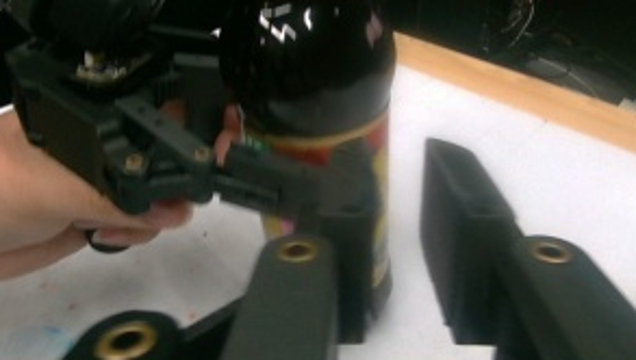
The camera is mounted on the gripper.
The depth of the spot at pixel x=257, y=139 is 17.8 cm.
Judging by eye, the spot at pixel x=124, y=29 is 17.8 cm from the camera.
The distance from the camera to the spot at pixel x=231, y=252 is 30.4 cm.
The distance from the spot at pixel x=634, y=254 to the spot at pixel x=626, y=265 is 1.3 cm.
